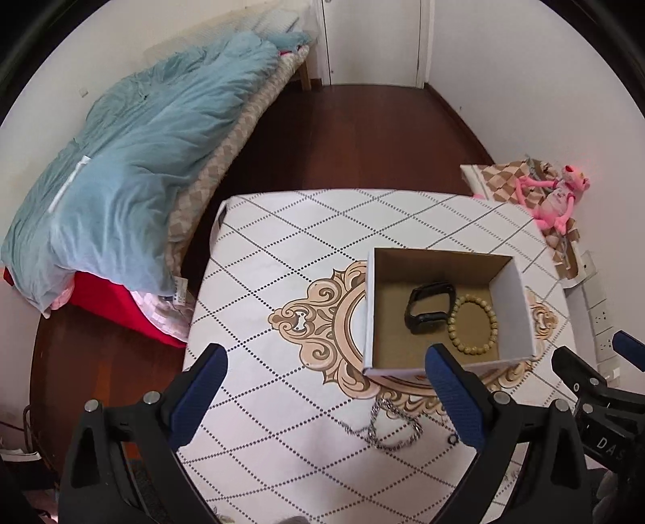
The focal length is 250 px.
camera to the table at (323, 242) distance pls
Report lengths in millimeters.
Depth: 341 mm.

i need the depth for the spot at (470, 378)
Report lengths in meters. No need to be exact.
Maybe 0.08 m.

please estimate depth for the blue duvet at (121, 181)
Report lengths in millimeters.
Approximately 265 mm.

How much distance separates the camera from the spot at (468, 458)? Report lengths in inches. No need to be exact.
Close to 7 in.

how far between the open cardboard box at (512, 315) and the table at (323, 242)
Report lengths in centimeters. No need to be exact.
I get 26 cm.

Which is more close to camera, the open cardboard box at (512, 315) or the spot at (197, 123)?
Looks like the open cardboard box at (512, 315).

